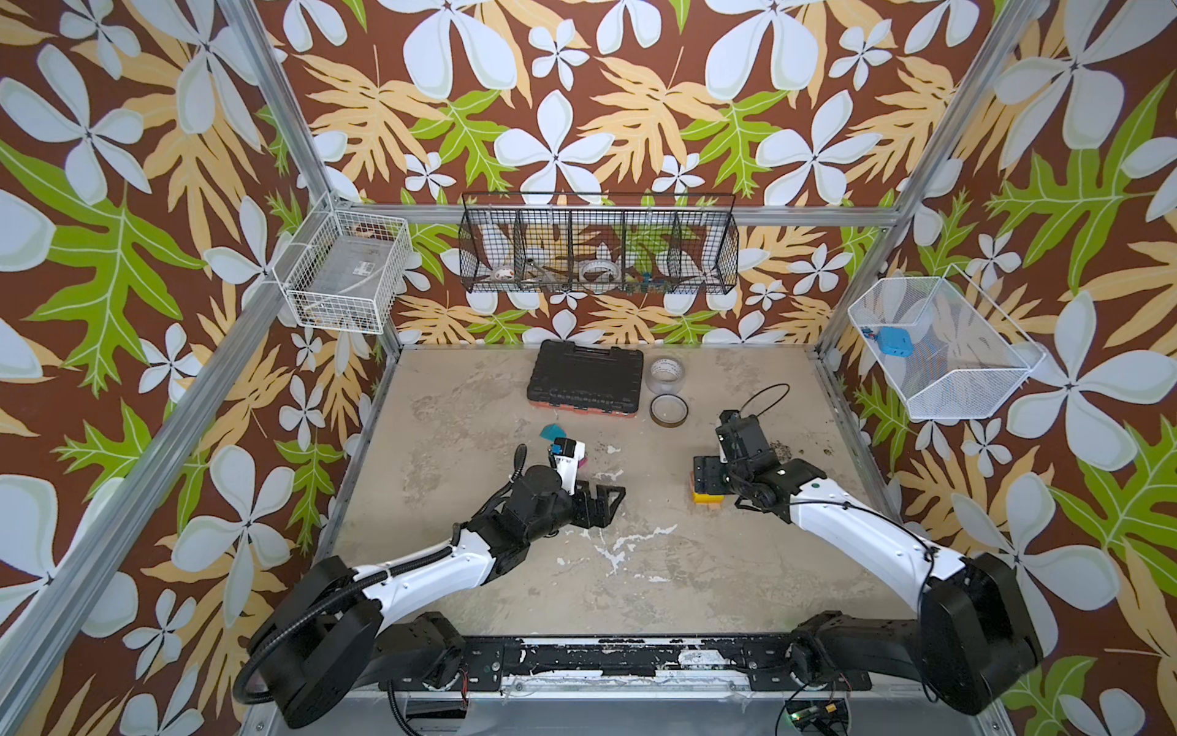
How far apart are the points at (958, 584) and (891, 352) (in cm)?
54.0
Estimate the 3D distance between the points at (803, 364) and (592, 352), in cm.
57.2
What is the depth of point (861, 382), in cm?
111.5
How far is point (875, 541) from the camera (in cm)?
49.5
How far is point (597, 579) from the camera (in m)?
0.850
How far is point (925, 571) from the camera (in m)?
0.446
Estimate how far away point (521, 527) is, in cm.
63.7
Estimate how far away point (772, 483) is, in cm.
60.7
